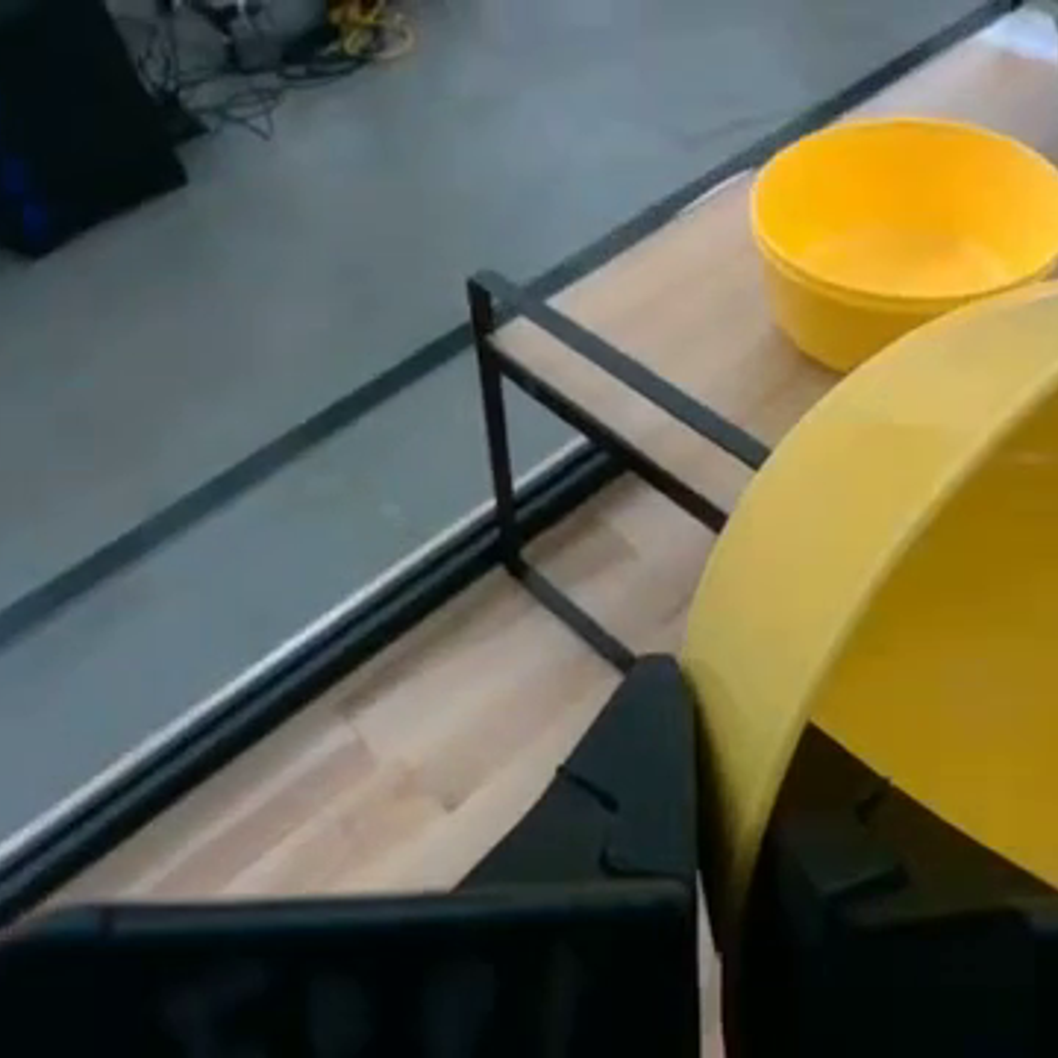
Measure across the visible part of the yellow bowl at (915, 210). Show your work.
Physical size ≈ 12.1 cm
Edges: (767, 281), (1035, 153)
Apparent size = √((1035 − 767)² + (281 − 153)²) = 297 px
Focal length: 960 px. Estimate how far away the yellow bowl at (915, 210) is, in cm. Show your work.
Depth = focal length × physical size / apparent size = 960 × 12.1 / 297 = 39.1 cm
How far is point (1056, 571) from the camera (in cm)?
14.1
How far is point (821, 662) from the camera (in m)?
0.075
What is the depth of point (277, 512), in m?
1.803
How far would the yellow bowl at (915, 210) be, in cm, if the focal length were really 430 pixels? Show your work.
Depth = focal length × physical size / apparent size = 430 × 12.1 / 297 = 17.5 cm
